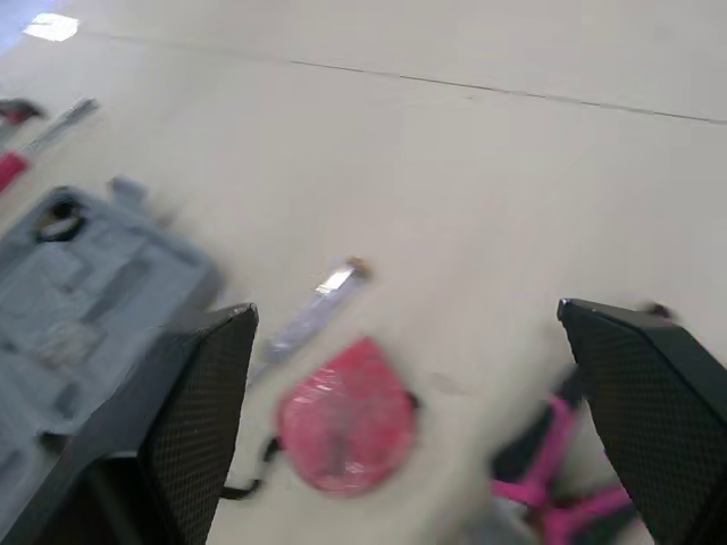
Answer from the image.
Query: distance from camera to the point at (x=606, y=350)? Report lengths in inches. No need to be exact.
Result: ~3 in
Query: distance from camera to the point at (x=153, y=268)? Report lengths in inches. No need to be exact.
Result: ~11 in
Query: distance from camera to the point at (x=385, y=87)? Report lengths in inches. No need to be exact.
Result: ~13 in
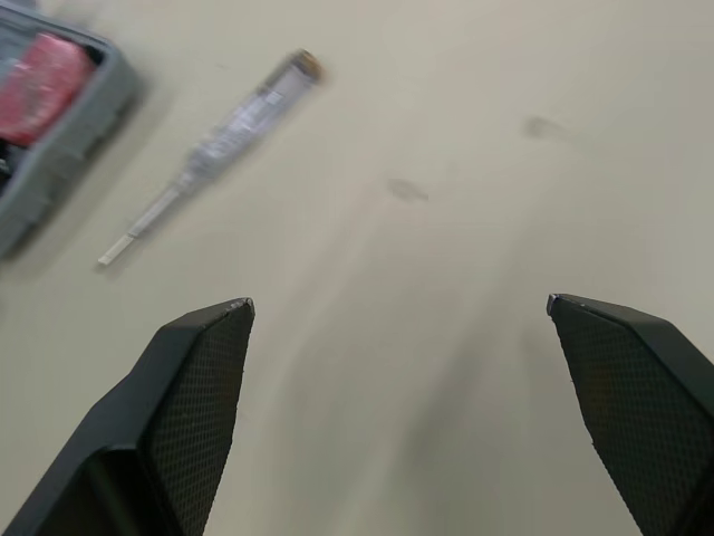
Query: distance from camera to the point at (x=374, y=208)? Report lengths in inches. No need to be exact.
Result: ~6 in
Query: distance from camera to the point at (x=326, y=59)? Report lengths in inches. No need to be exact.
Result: ~8 in
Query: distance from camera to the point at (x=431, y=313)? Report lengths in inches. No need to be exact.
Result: ~6 in
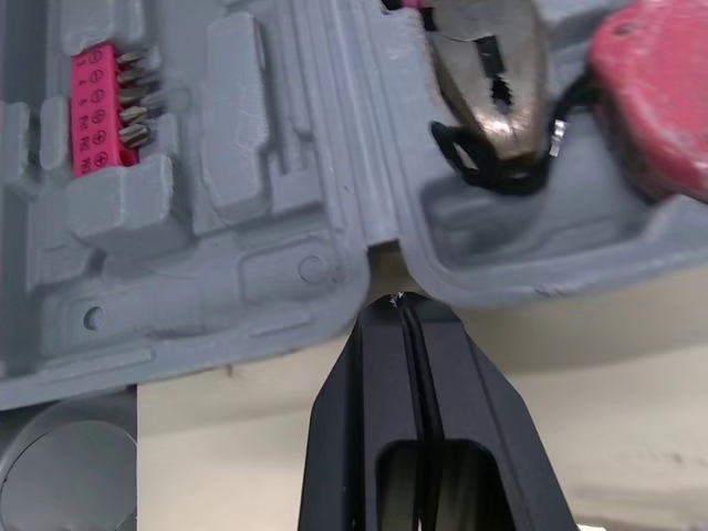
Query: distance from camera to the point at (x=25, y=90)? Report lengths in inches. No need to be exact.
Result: ~6 in
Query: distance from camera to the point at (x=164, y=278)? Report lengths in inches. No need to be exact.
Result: ~5 in
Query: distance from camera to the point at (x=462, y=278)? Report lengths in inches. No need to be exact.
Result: ~4 in
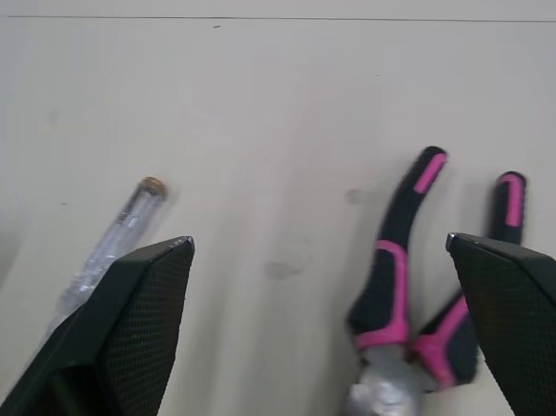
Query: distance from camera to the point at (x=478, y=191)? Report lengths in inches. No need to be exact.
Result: ~7 in
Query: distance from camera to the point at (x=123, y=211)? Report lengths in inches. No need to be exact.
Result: ~7 in
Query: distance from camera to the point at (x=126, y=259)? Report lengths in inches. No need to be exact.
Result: ~3 in
